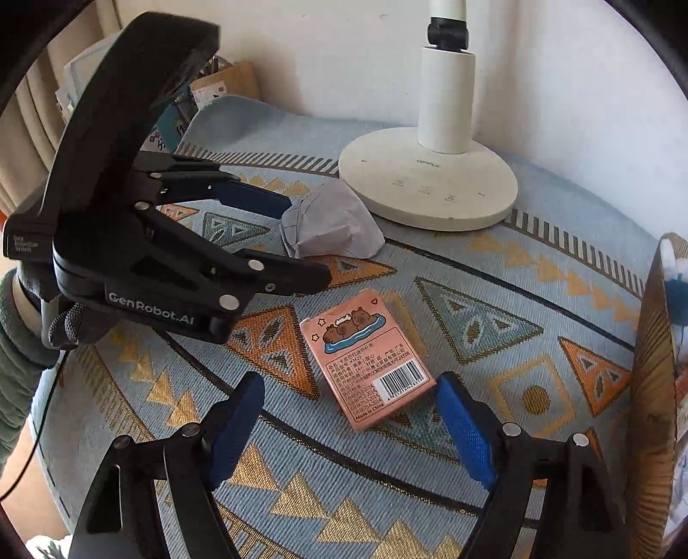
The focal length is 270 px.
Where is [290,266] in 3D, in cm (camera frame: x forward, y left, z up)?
(12.1, 2.6, 1.7)

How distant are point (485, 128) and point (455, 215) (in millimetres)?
169

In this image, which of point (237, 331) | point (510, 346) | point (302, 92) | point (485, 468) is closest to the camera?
point (485, 468)

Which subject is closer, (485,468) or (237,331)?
(485,468)

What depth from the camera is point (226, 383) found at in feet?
0.435

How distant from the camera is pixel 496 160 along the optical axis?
7.62 inches

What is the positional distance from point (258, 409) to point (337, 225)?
105 millimetres

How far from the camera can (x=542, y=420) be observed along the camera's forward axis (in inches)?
4.02

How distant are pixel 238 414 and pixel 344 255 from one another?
113mm

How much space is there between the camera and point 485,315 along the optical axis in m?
0.138

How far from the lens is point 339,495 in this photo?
0.325 ft

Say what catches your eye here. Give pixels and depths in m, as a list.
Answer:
- pink card box (366, 357): 0.113 m

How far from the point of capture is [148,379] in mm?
136

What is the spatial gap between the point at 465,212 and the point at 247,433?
0.178 m

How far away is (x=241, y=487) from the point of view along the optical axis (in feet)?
0.335

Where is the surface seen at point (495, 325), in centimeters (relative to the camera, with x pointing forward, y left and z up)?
(13.4, -8.5, -1.2)

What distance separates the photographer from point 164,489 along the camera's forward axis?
0.322ft

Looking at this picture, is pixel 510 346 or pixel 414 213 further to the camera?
pixel 414 213
